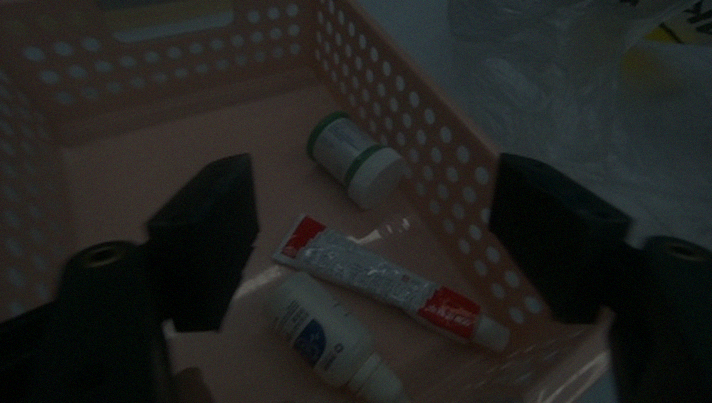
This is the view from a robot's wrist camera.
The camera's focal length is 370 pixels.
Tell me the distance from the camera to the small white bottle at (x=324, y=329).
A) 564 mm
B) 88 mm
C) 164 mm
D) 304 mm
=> C
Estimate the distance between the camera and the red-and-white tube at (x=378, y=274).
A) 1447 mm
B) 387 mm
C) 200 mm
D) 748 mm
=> C
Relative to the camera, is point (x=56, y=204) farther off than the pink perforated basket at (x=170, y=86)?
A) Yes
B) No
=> B
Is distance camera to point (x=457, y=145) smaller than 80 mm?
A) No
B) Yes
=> A
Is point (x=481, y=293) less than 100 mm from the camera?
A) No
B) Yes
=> A
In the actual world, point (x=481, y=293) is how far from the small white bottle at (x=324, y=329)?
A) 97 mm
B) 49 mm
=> A
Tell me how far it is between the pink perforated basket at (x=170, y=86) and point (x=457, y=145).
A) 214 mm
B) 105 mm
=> A
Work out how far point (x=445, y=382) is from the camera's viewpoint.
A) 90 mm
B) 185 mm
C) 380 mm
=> B
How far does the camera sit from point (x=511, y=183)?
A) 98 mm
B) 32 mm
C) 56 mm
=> A
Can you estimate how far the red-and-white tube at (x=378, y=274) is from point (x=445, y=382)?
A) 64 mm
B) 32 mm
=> A
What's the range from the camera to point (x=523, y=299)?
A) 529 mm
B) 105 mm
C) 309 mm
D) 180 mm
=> D
